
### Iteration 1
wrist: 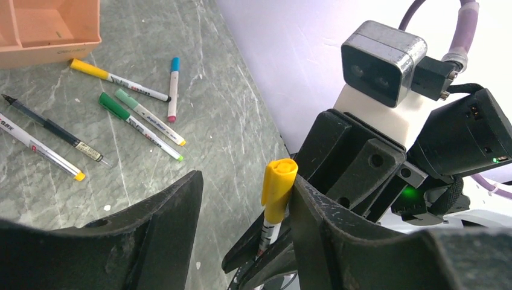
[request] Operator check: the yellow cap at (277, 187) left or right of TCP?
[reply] To reach the yellow cap at (277, 187), the hand has to go right.

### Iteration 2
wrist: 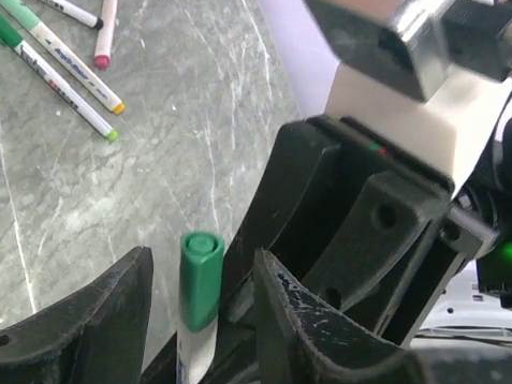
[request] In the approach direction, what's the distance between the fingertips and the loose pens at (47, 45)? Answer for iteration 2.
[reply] Along where the gripper points, the separation between its tips and the loose pens at (47, 45) is 23.2 cm.
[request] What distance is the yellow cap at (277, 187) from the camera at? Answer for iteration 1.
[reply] The yellow cap at (277, 187) is at a depth of 12.3 cm.
